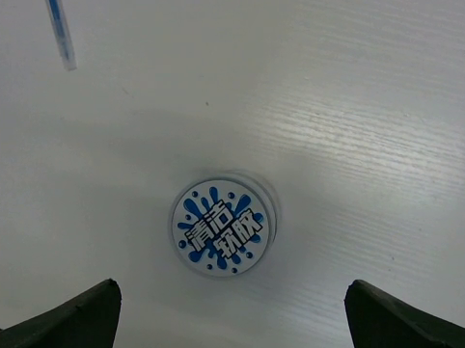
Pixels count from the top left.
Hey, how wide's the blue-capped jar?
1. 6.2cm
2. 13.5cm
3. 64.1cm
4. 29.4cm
1.
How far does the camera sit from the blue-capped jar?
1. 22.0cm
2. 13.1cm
1.
